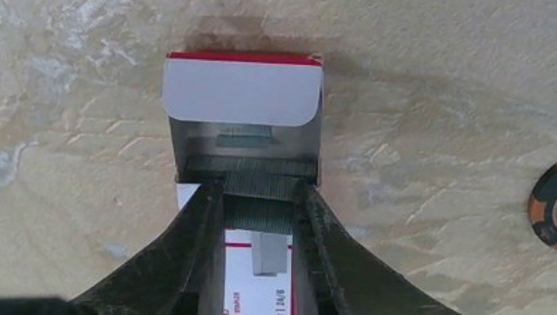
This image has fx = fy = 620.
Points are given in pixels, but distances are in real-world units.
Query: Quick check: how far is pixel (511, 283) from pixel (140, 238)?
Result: Around 11.8 cm.
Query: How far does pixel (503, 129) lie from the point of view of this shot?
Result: It's roughly 16.1 cm from the lens.
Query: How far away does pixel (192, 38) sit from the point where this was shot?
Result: It's roughly 14.9 cm from the lens.
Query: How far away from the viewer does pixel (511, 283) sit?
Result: I'd estimate 19.7 cm.
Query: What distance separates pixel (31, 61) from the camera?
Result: It's about 15.5 cm away.
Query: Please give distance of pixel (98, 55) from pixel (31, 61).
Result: Just about 1.8 cm.
